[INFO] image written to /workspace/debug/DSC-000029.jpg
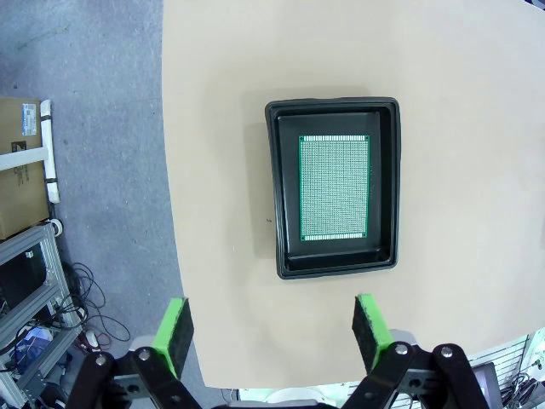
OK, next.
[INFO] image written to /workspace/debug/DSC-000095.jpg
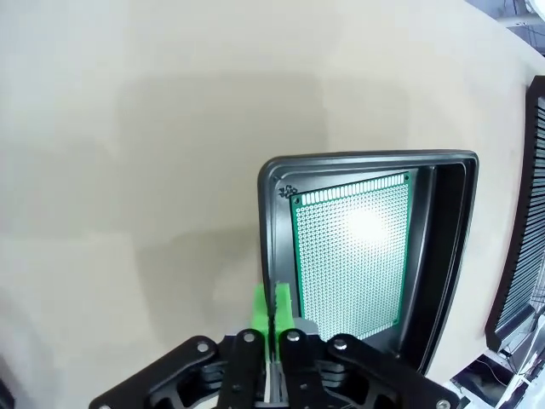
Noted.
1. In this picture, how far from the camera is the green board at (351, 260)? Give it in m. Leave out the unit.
0.163
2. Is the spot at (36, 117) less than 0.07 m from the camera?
No.
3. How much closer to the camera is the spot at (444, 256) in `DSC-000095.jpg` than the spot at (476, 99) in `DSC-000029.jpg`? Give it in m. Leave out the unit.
0.147
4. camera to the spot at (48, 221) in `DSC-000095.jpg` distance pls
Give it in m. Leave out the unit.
0.160
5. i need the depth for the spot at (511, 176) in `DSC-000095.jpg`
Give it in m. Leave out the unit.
0.352
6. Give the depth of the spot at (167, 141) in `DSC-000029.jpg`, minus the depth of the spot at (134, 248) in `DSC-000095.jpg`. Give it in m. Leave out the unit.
0.136
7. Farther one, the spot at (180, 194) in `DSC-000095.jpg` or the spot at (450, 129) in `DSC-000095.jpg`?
spot at (450, 129) in `DSC-000095.jpg`
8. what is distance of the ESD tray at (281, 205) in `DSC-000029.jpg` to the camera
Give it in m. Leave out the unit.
0.314
